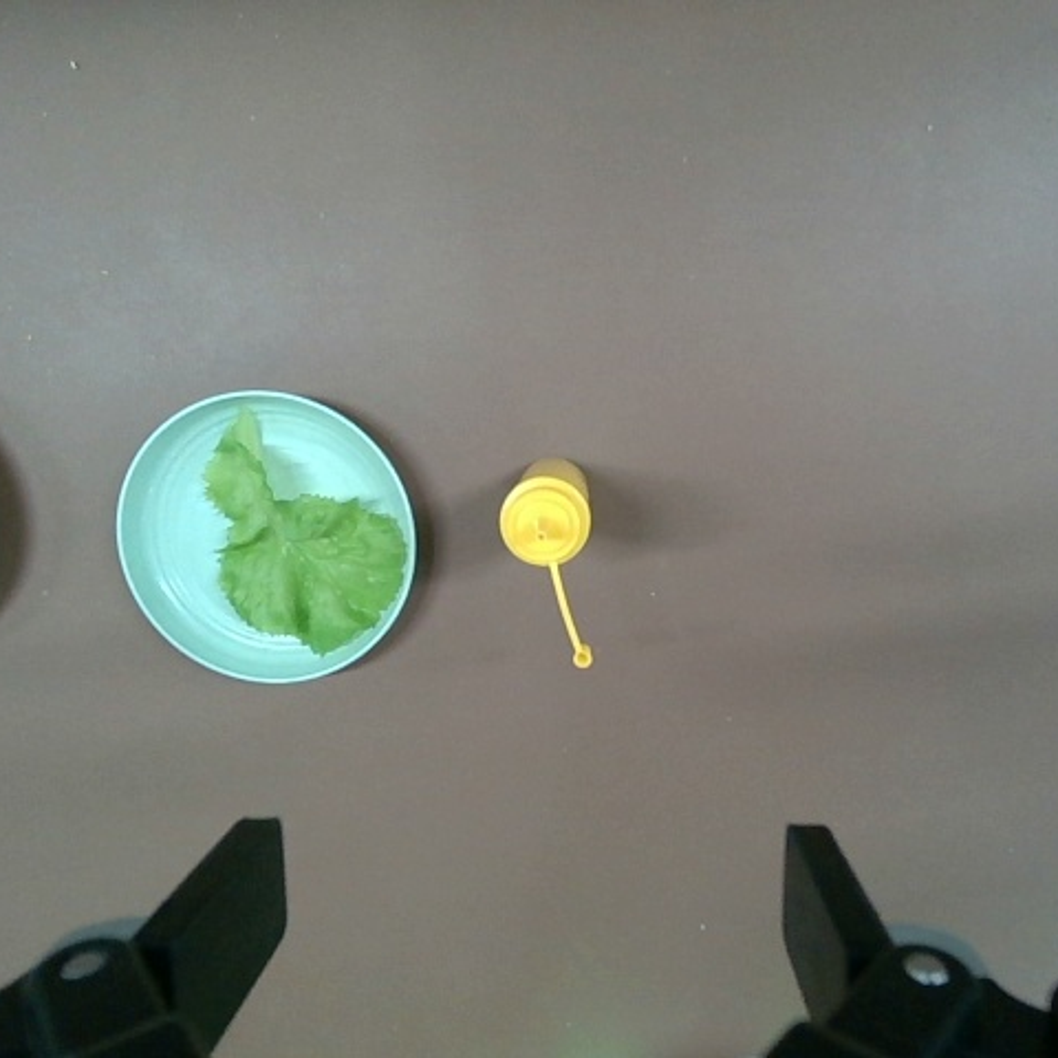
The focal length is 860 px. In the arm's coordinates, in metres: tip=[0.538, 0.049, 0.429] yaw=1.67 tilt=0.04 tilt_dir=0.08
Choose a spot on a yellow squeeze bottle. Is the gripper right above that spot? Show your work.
Yellow squeeze bottle: at (545, 516)
Going straight down, the gripper lands at: (572, 561)
Offset right in the picture ≈ -0.014 m
Offset up in the picture ≈ 0.025 m
Picture right, in the arm's axes = (cos(yaw), sin(yaw)) = (cos(1.67), sin(1.67)) = (-0.099, 0.995)
Picture up, in the arm's axes = (-sin(yaw), cos(yaw)) = (-0.995, -0.099)
Move = offset right * picture right + offset up * picture up = -0.014 * (-0.099, 0.995) + 0.025 * (-0.995, -0.099) = (-0.023, -0.016) m
Target = tip + move = (0.538, 0.049) + (-0.023, -0.016) = (0.515, 0.033) m
Length of the move = sqrt((-0.023)^2 + (-0.016)^2) = 0.028 m
Lined up (within 0.02 m)? 0.028 >= 0.02, so no
